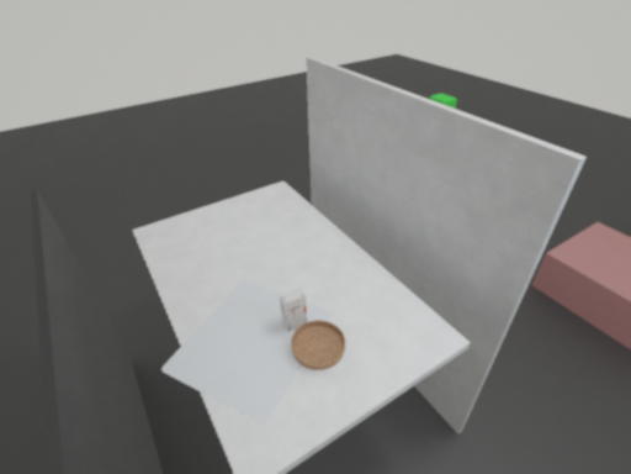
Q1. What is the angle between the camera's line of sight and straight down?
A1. Approximately 52°.

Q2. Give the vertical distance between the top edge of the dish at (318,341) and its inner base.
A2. Approximately 0.02m.

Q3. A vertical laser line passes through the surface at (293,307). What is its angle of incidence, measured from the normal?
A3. Approximately 89°.

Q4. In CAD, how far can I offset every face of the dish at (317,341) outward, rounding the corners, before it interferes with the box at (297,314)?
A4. Approximately 0.01m.

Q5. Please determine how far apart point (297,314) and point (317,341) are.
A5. Approximately 0.09m.

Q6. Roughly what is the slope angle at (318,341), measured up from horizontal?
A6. Approximately 0°.

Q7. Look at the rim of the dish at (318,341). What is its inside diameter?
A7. Approximately 0.14m.

